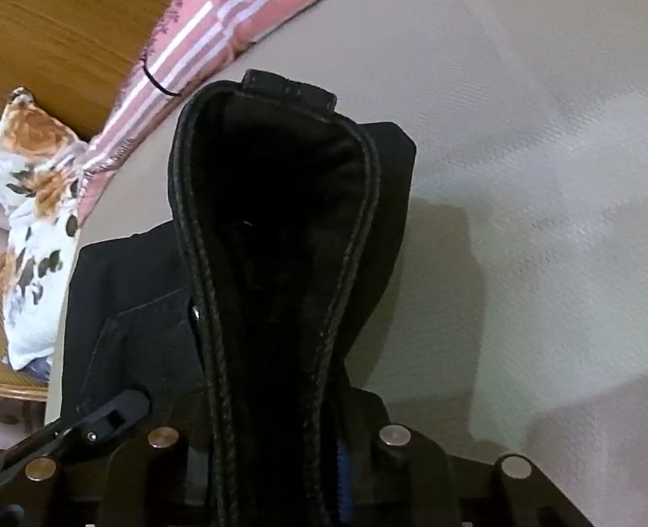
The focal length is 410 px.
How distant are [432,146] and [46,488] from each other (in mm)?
209

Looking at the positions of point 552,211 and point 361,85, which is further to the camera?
point 361,85

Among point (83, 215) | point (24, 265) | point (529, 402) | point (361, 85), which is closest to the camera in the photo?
point (529, 402)

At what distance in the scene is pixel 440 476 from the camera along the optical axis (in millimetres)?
70

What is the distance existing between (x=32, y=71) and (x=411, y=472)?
87.0cm

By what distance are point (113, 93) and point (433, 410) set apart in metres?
0.78

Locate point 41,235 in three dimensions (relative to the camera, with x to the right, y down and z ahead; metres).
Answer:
(-0.626, -0.060, 0.752)

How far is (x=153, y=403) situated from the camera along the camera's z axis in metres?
0.20

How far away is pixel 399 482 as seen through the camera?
0.07 m

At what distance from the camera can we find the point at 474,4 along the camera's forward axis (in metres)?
0.20

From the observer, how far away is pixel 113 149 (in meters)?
0.54

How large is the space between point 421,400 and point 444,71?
6.82 inches

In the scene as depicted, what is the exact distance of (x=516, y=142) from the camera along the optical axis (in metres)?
0.17

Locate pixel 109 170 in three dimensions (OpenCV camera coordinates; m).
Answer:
(-0.345, -0.152, 0.586)

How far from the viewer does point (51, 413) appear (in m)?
0.53

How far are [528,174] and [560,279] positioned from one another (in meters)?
0.05

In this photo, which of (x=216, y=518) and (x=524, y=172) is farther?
(x=524, y=172)

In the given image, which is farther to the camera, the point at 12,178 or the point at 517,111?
the point at 12,178

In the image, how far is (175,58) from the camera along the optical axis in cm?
38.9

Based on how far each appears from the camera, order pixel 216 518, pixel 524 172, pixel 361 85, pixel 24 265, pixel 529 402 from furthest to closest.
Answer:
1. pixel 24 265
2. pixel 361 85
3. pixel 524 172
4. pixel 529 402
5. pixel 216 518

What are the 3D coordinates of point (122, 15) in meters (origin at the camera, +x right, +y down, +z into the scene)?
(-0.309, -0.397, 0.503)

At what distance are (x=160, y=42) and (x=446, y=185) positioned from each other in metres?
0.38

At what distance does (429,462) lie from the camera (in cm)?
7.4
